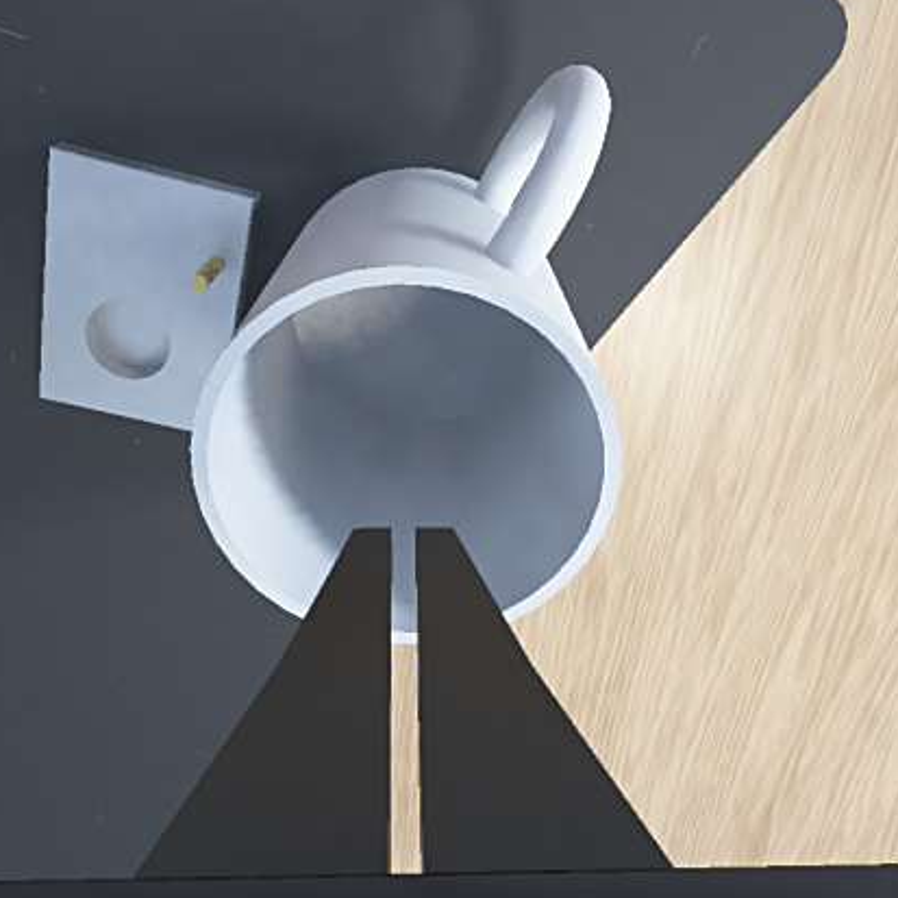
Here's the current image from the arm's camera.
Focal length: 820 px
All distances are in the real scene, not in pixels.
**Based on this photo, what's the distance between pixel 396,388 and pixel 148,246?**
3.2in

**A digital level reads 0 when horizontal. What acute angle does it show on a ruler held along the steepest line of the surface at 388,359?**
0 degrees

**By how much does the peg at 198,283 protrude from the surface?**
0.8in

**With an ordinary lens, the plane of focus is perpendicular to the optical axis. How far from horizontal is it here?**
28 degrees

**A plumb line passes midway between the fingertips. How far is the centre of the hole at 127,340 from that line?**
3.4in

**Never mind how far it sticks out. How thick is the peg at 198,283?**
0.2in

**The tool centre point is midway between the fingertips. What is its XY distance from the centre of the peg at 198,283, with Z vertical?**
2.3in

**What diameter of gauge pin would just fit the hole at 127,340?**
1.0in

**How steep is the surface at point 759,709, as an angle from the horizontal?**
0 degrees

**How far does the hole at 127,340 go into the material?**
0.3in

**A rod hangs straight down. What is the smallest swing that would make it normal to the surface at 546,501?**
90 degrees

